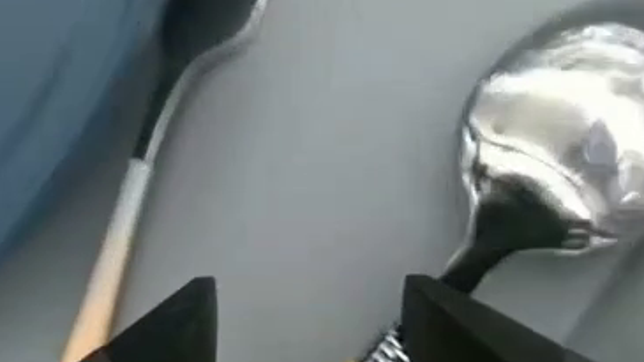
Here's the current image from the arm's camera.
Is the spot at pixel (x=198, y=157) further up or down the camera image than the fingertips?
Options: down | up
up
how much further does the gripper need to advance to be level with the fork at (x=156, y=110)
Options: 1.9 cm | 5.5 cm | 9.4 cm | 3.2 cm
5.5 cm
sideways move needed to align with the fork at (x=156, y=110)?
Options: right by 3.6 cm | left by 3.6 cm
left by 3.6 cm
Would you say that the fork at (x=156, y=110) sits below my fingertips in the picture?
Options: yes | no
no
